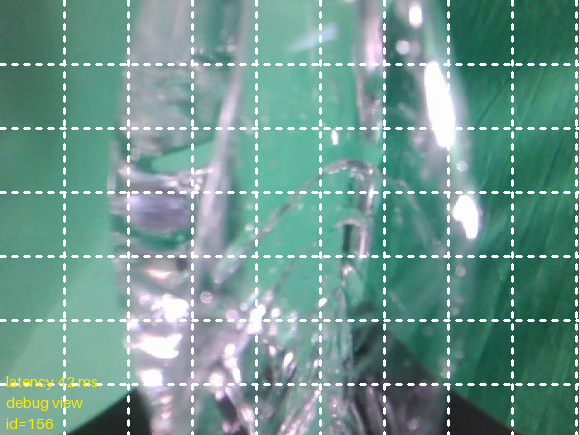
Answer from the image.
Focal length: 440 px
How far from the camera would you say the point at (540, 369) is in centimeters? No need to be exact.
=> 34cm
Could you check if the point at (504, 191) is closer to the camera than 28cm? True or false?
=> false
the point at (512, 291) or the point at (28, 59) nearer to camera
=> the point at (28, 59)
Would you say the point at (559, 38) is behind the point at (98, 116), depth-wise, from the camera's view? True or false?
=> true
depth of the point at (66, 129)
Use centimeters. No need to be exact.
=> 18cm
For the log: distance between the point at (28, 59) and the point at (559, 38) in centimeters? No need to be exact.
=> 40cm
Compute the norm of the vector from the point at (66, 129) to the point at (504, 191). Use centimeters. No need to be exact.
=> 33cm
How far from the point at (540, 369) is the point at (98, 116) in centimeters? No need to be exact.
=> 35cm
